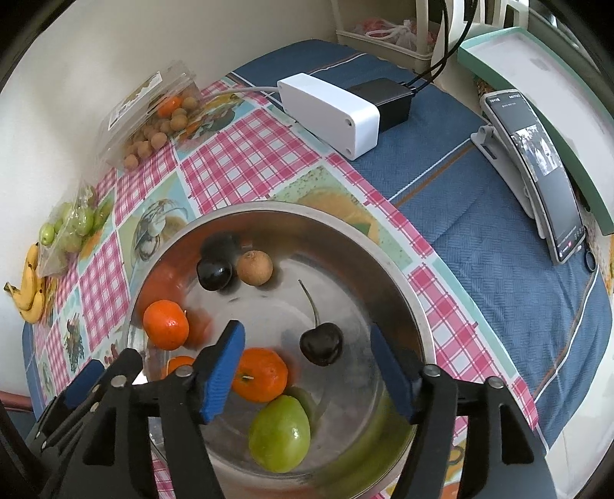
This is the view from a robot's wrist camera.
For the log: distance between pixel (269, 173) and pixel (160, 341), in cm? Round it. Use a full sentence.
The straight-line distance between pixel (269, 173) and pixel (160, 341) is 17 centimetres.
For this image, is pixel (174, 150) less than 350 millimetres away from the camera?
yes
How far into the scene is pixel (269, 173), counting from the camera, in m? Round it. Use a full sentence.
Looking through the camera, pixel (269, 173) is about 0.20 metres away.
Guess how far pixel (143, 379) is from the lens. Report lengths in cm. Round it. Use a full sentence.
The distance from the camera to pixel (143, 379) is 15 centimetres.
